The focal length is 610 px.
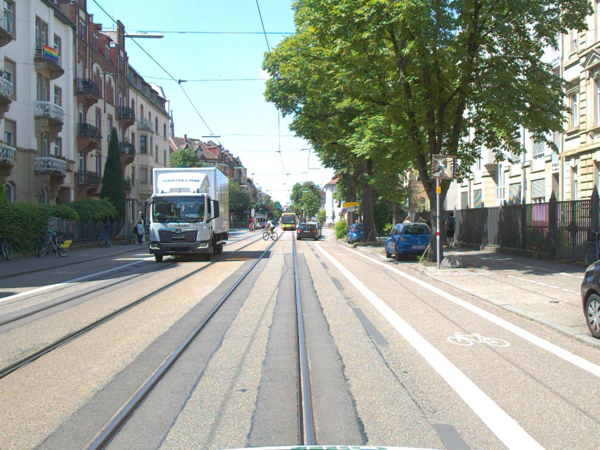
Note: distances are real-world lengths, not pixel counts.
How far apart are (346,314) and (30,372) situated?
507 cm

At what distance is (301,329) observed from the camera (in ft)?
28.1

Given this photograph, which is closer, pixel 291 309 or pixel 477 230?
pixel 291 309

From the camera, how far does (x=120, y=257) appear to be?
88.2ft

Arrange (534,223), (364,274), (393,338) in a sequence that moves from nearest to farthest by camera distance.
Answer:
(393,338) < (364,274) < (534,223)

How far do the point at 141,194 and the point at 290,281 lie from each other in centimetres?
5498

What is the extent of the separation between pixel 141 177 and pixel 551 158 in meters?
45.5

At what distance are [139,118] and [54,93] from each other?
25.0 metres

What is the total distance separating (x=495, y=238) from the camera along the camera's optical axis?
89.4 ft

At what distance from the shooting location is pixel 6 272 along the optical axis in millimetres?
18211

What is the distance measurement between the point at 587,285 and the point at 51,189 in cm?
3957

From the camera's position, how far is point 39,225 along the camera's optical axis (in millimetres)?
26227

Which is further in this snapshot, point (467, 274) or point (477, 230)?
point (477, 230)

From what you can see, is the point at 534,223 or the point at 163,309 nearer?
the point at 163,309

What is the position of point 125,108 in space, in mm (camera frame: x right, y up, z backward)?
(-17277, 10934, -59910)

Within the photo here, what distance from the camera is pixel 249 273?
17586 millimetres

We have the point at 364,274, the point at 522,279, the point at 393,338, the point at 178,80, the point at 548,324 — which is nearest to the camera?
the point at 393,338

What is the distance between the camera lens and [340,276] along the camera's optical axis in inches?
654

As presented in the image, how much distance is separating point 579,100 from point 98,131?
119 ft

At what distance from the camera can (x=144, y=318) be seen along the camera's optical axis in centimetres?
927

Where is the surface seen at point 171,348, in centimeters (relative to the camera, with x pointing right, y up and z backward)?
(-153, -141, -724)

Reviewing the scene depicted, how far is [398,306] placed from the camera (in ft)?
35.3

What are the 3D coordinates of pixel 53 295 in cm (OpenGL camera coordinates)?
(-522, -142, -1288)
